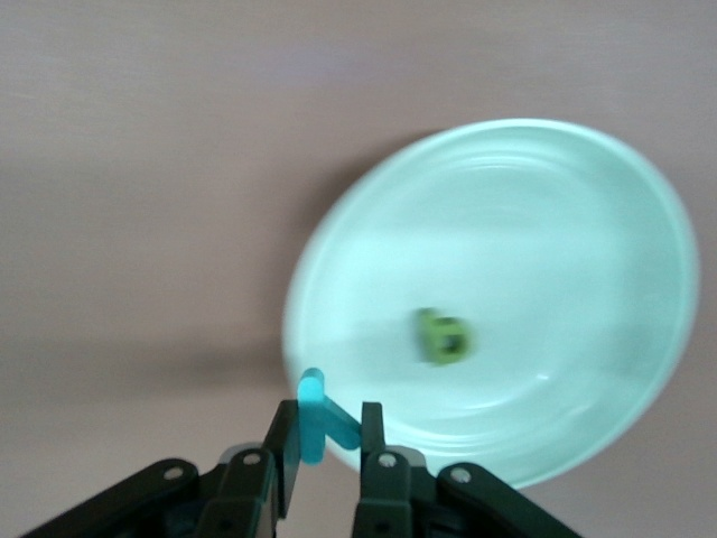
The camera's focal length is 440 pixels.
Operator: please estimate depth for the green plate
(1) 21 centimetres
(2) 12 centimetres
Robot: 1
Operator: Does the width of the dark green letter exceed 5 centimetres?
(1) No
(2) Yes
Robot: 1
